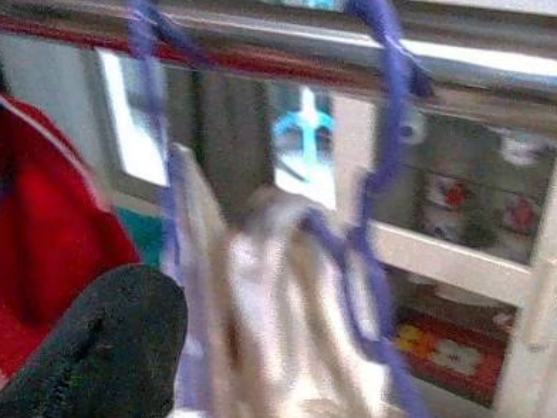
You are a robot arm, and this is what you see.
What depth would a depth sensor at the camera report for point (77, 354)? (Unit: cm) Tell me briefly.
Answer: Point (77, 354) sits about 7.4 cm away.
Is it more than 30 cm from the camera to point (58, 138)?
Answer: Yes
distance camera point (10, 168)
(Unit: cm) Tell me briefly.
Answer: 40.5 cm.
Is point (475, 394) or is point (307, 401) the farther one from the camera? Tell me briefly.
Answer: I think point (475, 394).
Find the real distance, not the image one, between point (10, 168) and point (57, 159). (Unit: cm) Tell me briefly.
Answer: The distance is about 3.1 cm.
